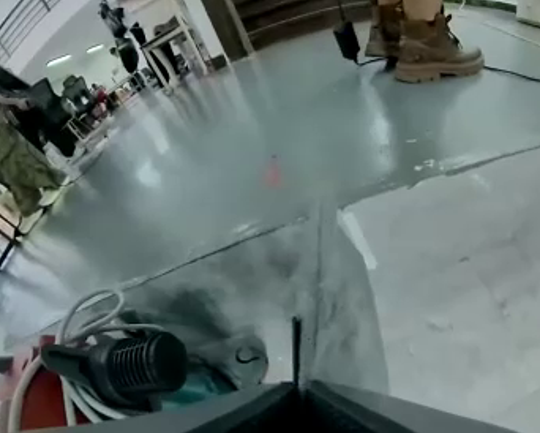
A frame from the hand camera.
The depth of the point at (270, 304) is 15.5 in.
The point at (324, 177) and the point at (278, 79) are 26.0 in apart.
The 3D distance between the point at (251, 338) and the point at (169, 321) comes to 6.5 in.
